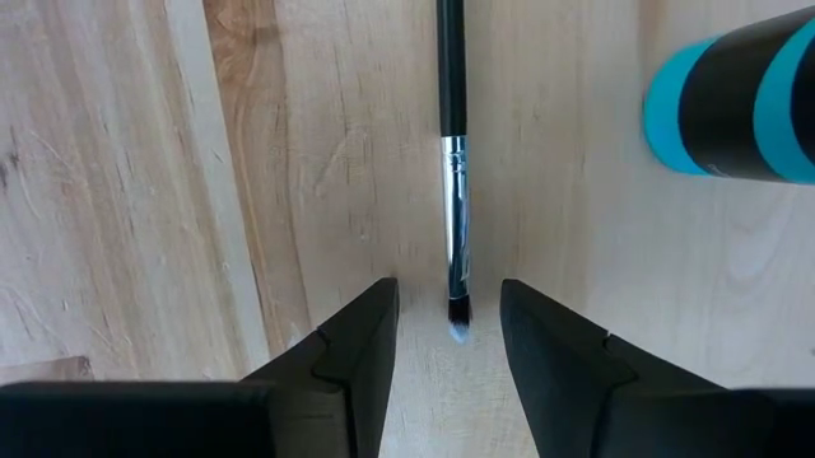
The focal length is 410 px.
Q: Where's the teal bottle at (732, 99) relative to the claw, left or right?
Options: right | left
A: right
